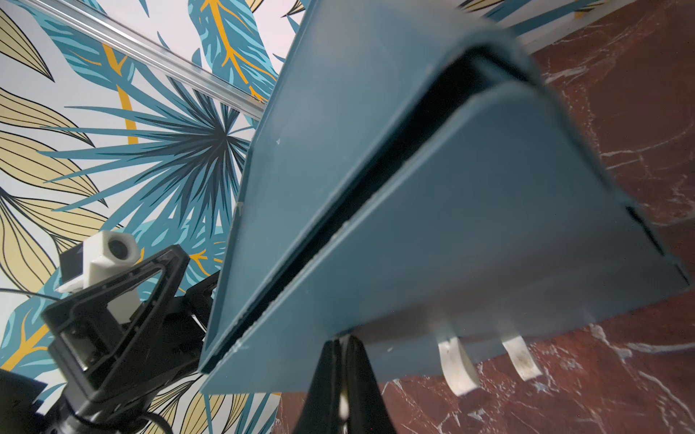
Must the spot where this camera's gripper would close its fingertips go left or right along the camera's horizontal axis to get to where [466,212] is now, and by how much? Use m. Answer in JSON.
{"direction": "right", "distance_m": 0.027}

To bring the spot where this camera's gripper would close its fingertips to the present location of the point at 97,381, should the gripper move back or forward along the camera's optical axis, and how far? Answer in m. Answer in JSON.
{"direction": "forward", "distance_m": 0.042}

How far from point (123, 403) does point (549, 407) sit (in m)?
0.296

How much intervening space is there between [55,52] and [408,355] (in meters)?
0.693

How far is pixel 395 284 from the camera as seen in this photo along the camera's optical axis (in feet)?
0.247

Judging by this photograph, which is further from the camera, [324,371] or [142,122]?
[142,122]

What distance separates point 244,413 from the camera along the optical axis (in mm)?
560

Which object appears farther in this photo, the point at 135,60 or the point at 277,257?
the point at 135,60

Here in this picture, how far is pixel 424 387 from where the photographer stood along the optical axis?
262 mm

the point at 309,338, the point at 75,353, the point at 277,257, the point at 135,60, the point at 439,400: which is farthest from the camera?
the point at 135,60

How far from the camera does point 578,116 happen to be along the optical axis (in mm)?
217

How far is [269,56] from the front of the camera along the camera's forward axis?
432mm

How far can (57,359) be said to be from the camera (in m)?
0.140

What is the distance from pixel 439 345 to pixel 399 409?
0.198 metres

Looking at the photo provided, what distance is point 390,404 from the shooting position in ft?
0.954

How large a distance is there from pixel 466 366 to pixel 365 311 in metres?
0.079

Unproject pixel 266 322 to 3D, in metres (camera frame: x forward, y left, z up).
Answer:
(0.081, 0.025, -0.034)

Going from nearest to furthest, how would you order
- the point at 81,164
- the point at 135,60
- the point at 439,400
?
the point at 439,400 < the point at 81,164 < the point at 135,60

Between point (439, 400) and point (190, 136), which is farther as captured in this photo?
point (190, 136)

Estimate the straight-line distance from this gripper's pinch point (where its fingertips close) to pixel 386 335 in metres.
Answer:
0.023

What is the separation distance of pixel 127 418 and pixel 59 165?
1.498 ft

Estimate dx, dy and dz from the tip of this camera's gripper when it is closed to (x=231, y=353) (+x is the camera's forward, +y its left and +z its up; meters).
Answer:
(0.004, 0.045, -0.003)

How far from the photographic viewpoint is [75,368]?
5.42 inches

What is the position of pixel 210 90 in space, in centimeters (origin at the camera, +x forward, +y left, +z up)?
(53.1, 28.5, 24.9)

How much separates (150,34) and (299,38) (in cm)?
45.5

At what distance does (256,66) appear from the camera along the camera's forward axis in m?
0.469

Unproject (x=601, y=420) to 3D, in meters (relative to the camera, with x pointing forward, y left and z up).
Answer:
(0.158, -0.169, -0.125)
